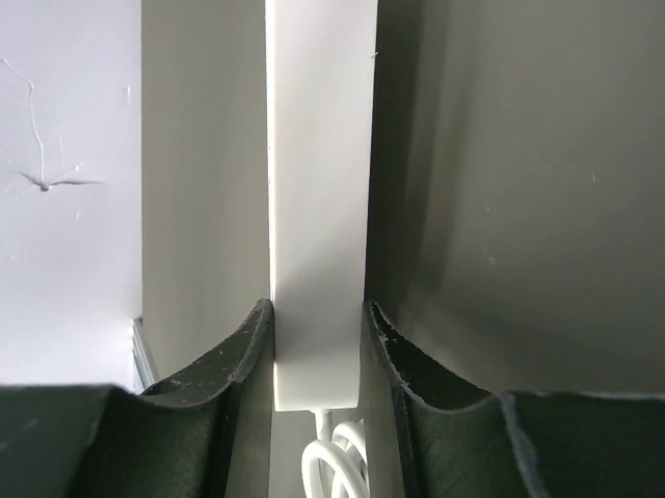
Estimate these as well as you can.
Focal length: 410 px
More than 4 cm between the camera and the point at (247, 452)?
Yes.
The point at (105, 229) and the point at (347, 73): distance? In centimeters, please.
The distance is about 61.6 cm.
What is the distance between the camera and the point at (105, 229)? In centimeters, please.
Depth: 62.1 cm.
